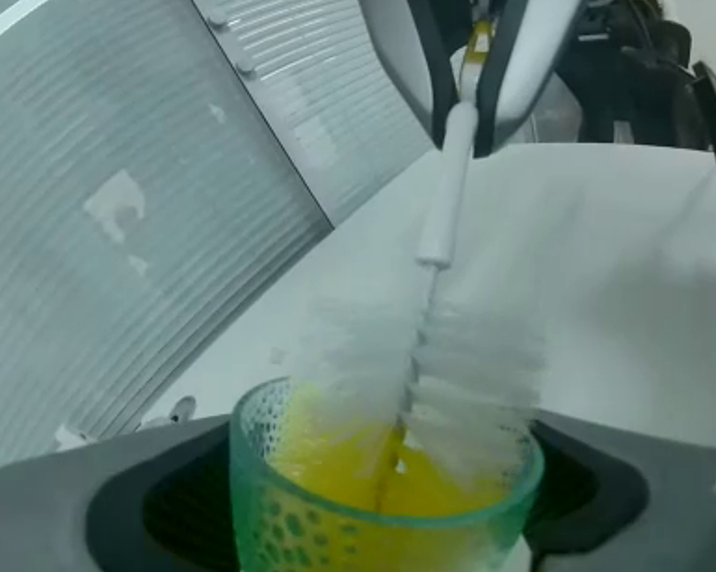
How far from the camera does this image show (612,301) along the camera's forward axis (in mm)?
183

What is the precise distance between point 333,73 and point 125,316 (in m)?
0.609

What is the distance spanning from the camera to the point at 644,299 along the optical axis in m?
0.166

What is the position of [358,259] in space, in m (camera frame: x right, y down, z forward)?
(0.000, -0.040, 0.417)

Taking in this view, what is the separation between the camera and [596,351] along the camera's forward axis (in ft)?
0.546

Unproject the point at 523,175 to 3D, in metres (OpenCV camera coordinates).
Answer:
(0.255, -0.173, 0.373)

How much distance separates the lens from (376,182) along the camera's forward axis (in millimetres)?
639

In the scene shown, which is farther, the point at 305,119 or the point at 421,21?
the point at 305,119

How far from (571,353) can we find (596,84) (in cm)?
127.2

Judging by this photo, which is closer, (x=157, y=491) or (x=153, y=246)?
(x=157, y=491)

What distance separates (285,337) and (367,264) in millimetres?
150

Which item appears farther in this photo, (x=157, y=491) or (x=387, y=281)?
(x=387, y=281)

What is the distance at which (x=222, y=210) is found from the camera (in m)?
0.467

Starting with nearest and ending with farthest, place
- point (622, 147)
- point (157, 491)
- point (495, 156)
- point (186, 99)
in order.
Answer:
point (157, 491) → point (622, 147) → point (186, 99) → point (495, 156)

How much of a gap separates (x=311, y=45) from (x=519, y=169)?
0.472 meters

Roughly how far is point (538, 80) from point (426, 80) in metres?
0.035

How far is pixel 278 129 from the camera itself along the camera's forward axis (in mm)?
466

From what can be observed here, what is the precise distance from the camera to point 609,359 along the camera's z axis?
0.157 meters

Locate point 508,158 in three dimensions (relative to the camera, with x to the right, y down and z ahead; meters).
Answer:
(0.264, -0.228, 0.427)

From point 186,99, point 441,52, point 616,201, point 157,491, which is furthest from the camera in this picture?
point 186,99

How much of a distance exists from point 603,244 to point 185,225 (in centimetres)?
58.8

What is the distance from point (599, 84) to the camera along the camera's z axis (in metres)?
0.713

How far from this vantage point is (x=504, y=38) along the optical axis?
0.061 m
